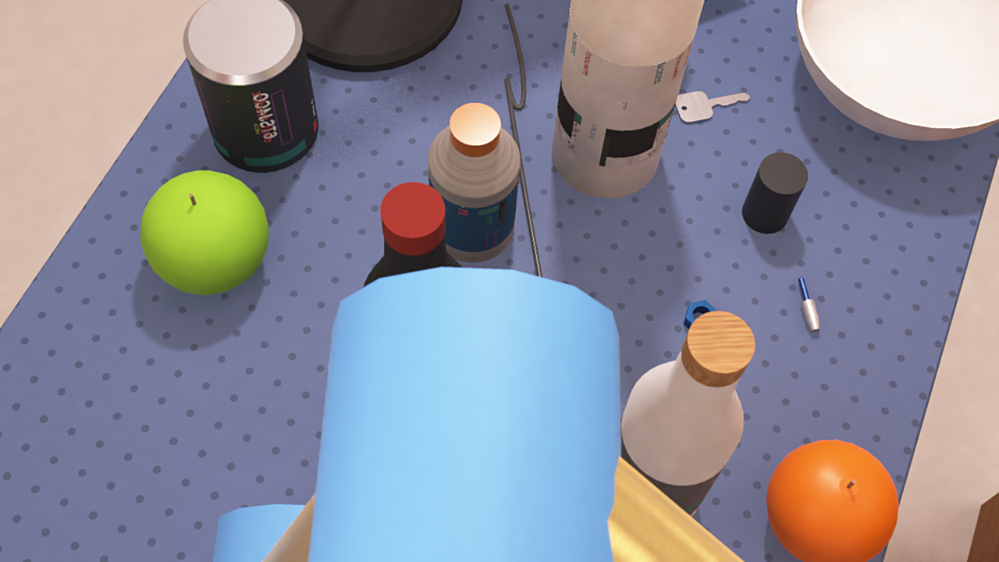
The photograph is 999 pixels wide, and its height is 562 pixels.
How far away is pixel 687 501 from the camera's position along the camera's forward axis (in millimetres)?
656

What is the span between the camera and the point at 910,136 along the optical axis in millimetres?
816

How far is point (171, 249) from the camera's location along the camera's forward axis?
0.74 metres

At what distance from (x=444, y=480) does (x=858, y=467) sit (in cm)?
42.4

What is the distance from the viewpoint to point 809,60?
32.43 inches

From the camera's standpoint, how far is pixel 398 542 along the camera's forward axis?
0.32m

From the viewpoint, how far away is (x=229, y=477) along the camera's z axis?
2.422ft

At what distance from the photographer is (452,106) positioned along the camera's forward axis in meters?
0.87

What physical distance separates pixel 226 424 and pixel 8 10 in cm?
154.7

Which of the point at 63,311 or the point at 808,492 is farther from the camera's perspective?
the point at 63,311

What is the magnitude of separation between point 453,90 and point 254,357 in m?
0.24

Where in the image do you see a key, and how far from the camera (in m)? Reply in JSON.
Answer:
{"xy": [703, 105], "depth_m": 0.870}

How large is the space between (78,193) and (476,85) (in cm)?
119.7

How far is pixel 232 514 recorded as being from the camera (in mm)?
589

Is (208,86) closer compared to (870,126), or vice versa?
(208,86)

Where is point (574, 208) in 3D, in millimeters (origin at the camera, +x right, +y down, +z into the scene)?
(52, -50, 832)

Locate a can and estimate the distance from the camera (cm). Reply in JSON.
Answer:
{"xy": [253, 82], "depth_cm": 74.1}

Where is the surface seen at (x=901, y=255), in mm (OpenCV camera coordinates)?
(274, -17, 824)

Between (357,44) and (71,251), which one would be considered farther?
(357,44)
